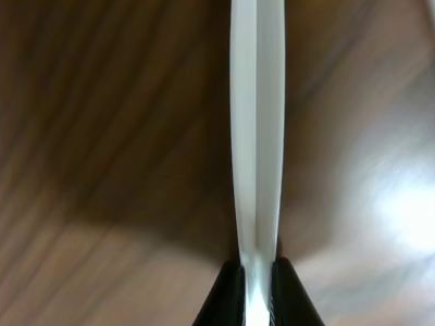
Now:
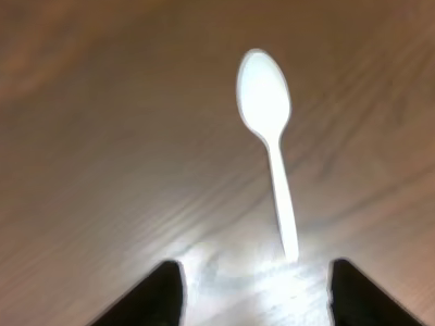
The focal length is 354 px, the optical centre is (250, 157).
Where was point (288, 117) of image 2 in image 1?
out of view
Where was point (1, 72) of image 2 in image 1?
out of view
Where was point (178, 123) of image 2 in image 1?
out of view
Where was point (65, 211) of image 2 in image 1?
out of view
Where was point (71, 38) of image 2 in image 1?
out of view
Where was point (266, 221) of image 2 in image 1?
[403, 89]
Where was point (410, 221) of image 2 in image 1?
out of view
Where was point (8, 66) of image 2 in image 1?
out of view
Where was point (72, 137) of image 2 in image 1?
out of view
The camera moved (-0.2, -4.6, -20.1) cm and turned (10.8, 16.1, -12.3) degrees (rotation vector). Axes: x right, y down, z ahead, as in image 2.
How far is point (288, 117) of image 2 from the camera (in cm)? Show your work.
Same point in image 1: out of view, so can't triangulate
Depth ≈ 26.9 cm
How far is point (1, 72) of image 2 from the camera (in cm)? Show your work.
Same point in image 1: out of view, so can't triangulate
Depth ≈ 23.7 cm
